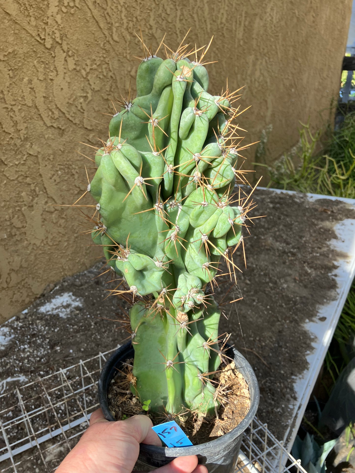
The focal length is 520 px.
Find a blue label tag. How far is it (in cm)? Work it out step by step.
Pixel: (172, 434)
Edge pixels: (154, 425), (191, 444)
Size in pixels = √((191 - 154)² + (444 - 425)²) = 42 px
True size ≈ 4.1 cm
Distance from the camera = focal length · true size / size in pixels = 520 · 4.1 / 42 = 50.8 cm
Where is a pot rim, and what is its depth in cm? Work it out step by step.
Pixel: (199, 446)
Edge pixels: (99, 399), (254, 414)
Size in pixels = √((254 - 99)² + (414 - 399)²) = 156 px
True size ≈ 15.7 cm
Distance from the camera = focal length · true size / size in pixels = 520 · 15.7 / 156 = 52.3 cm
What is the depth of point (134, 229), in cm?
48.6
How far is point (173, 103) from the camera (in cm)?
48.1
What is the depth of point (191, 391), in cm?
55.9
